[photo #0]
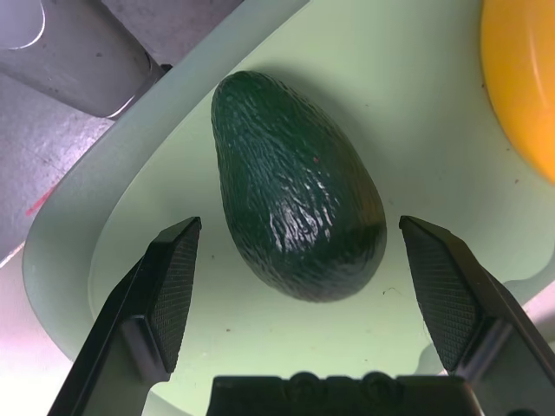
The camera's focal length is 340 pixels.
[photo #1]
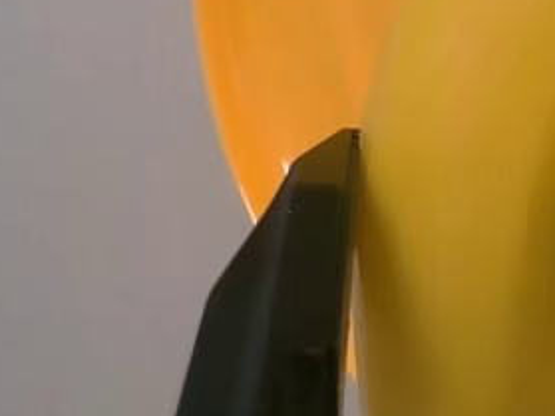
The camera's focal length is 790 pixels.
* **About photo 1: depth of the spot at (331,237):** 4 in
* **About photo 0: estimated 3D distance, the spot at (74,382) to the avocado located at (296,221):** 3 in
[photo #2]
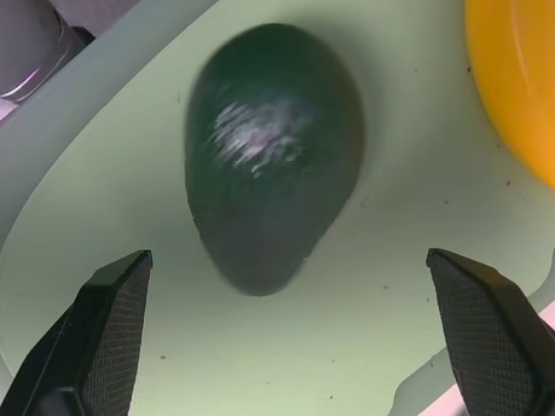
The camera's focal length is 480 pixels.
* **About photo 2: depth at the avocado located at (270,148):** 6 in
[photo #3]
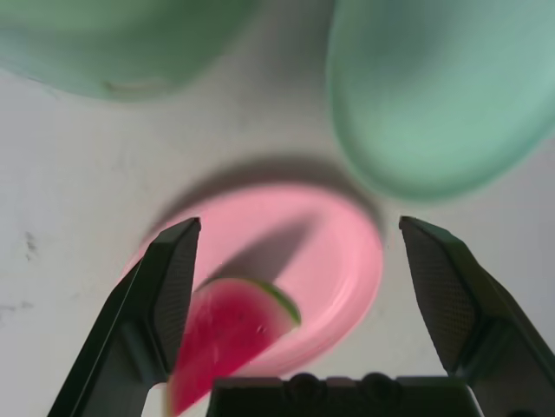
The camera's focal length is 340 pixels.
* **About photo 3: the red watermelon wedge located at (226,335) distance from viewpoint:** 9 in
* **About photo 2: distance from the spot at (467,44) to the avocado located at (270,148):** 4 in
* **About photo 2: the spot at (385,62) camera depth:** 8 in
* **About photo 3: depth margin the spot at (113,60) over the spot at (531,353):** 4 in
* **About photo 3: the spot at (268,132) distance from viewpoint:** 8 in
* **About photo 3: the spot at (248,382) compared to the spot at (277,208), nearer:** The spot at (248,382)
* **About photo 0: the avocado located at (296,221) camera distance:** 5 in
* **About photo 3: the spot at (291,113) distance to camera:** 8 in
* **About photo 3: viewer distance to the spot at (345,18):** 7 in
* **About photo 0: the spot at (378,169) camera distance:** 7 in
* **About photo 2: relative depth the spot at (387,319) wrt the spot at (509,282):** 5 in
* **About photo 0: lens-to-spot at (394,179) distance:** 7 in
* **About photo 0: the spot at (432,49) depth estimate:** 6 in
